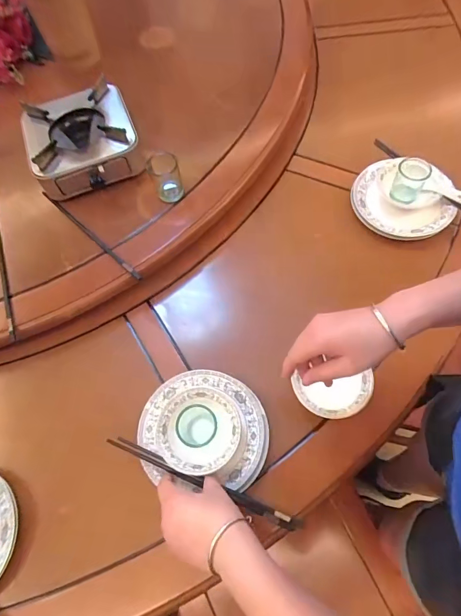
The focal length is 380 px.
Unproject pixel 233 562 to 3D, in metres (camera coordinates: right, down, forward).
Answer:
(0.003, 0.236, 0.356)

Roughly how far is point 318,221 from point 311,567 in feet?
2.384

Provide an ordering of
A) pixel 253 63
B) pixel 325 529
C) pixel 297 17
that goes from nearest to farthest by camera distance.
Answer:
pixel 325 529, pixel 297 17, pixel 253 63

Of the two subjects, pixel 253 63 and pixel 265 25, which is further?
pixel 253 63

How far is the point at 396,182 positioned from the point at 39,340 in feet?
2.117

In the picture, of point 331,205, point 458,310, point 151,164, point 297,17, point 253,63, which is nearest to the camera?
point 458,310

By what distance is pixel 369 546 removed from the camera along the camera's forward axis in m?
0.728

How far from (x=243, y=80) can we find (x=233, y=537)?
4.204 ft

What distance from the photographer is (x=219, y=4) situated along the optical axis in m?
1.036

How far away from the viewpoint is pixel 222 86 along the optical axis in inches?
47.19

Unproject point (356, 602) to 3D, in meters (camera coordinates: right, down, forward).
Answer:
(0.253, 0.593, 0.771)

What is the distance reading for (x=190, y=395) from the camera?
523 mm

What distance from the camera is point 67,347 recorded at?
24.31 inches

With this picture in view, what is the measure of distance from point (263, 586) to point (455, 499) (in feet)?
0.640

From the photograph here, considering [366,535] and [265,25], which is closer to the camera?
[366,535]

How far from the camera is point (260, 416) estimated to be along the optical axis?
1.761ft

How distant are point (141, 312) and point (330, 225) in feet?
1.206

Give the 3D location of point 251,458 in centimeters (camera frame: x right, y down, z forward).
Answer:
(2.9, 20.1, 51.3)

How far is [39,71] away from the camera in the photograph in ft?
2.506

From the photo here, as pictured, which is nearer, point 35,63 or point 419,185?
point 419,185

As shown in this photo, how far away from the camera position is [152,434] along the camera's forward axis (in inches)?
21.07

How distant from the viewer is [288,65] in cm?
116.8

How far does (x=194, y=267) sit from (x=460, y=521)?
0.522 metres
